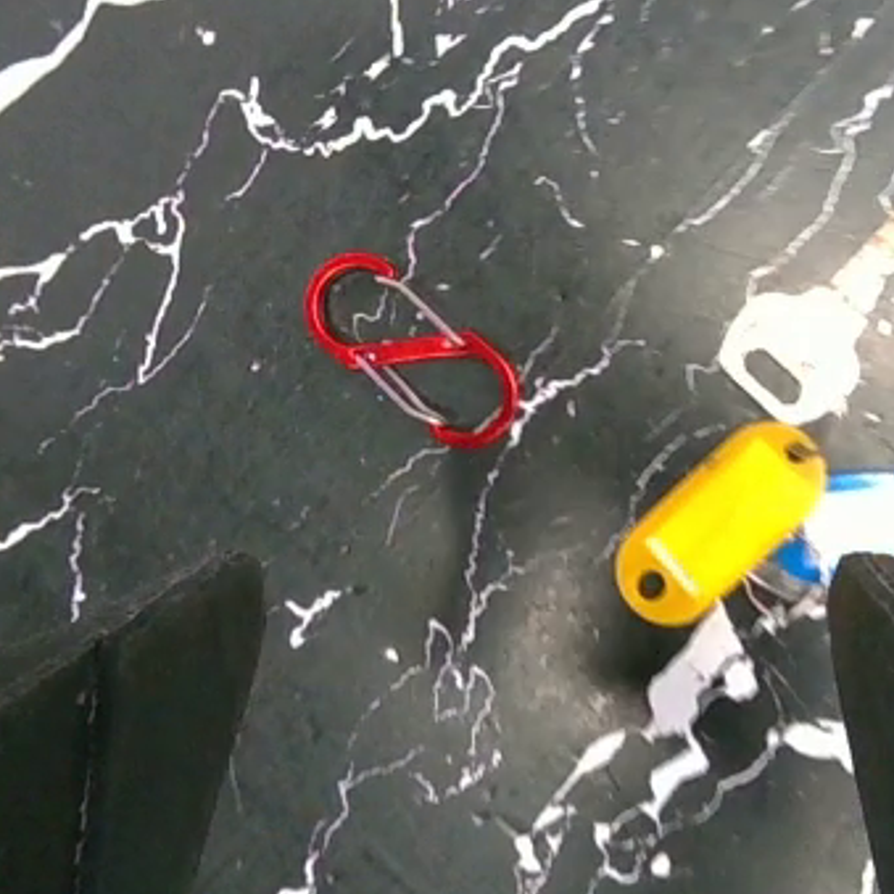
Q: Sweeping your gaze down the frame from its upper edge, which would you notice first, the bare metal key at [805, 330] or the yellow key at [760, 483]?
A: the bare metal key
Q: If this photo were flipped left-to-right, on which side would the yellow key at [760, 483] appear, right or left?
A: left
